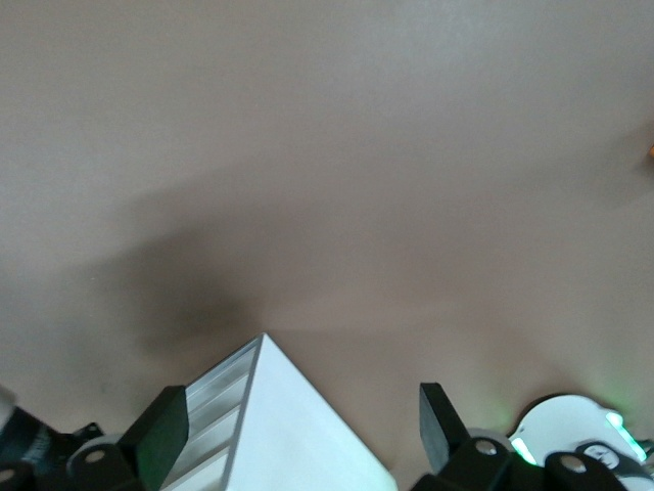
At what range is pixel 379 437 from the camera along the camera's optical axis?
651mm

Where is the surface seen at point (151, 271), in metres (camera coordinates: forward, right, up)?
(0.559, -0.252, -0.035)

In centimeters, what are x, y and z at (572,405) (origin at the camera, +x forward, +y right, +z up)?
(61.9, 38.5, -25.0)

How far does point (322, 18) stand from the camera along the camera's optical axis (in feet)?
1.536

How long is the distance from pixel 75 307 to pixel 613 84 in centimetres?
79.2

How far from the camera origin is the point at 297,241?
1.803 ft

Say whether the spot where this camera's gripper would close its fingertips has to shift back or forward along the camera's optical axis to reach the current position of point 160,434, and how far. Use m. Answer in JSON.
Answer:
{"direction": "back", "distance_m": 0.038}

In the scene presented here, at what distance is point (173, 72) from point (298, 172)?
0.195 meters

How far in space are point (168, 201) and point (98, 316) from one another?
0.691 ft

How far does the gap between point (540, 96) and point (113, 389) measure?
0.743 m

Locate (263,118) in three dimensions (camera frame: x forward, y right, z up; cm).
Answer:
(50.1, -8.4, 16.4)

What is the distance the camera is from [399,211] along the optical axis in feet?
1.768

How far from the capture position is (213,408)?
48.6cm

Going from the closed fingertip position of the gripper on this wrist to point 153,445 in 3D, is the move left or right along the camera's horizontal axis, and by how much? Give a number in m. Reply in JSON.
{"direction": "left", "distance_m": 0.043}

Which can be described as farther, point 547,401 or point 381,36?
point 547,401

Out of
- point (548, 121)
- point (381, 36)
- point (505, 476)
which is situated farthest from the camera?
point (548, 121)

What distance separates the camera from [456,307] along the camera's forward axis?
0.584 m

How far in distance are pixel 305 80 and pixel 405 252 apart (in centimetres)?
26.3

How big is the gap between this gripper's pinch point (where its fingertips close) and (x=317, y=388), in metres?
0.484

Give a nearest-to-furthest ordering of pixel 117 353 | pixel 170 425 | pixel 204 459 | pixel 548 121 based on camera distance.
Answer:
pixel 170 425, pixel 204 459, pixel 548 121, pixel 117 353

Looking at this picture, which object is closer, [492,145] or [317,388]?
[492,145]

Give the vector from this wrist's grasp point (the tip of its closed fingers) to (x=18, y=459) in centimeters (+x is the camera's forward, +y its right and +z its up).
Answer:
(20.7, -28.2, -14.0)

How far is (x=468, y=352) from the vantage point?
607 millimetres

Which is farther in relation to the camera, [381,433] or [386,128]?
[381,433]

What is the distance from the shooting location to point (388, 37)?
47.5 centimetres

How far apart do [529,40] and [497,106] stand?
8.3 cm

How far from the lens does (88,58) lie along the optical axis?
1.564 ft
